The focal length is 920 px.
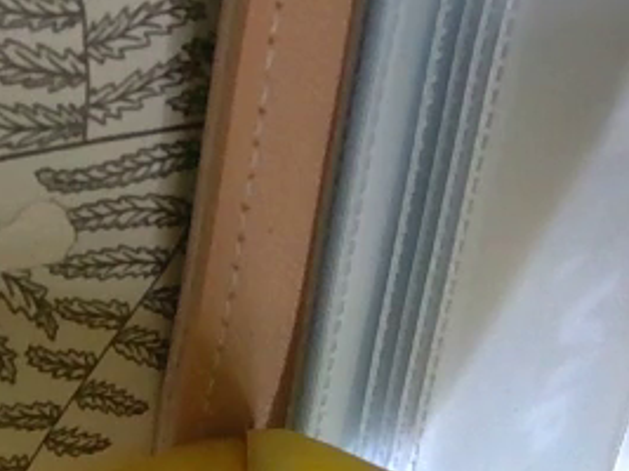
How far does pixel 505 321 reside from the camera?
0.108 meters

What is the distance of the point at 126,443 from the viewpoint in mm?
88

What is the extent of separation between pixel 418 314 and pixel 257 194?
26 millimetres

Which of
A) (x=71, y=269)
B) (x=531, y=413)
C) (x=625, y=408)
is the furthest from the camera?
(x=625, y=408)

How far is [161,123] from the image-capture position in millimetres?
75

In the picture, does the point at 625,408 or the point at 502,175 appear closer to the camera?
the point at 502,175

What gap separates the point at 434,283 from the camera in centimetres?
9.6

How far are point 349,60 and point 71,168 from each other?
2.6cm

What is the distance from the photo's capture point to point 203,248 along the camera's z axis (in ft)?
0.259

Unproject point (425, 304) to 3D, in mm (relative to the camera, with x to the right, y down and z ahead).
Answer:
(11, 7, 96)

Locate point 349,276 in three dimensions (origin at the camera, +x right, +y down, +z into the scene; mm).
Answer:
(3, 4, 88)

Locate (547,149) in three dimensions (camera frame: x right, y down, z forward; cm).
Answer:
(2.4, -0.9, 9.9)

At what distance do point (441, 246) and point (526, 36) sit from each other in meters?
0.022

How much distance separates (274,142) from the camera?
7.8 centimetres

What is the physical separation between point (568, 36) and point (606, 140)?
0.018 meters

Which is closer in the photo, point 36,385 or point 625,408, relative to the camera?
point 36,385

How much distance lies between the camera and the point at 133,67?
0.232 feet

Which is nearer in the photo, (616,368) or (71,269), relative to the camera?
(71,269)

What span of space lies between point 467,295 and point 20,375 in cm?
4.8

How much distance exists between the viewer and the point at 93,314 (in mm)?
78

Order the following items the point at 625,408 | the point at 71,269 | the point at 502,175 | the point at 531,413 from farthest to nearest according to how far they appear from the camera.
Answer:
1. the point at 625,408
2. the point at 531,413
3. the point at 502,175
4. the point at 71,269

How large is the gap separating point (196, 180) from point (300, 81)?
1.3 cm

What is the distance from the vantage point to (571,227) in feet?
0.359
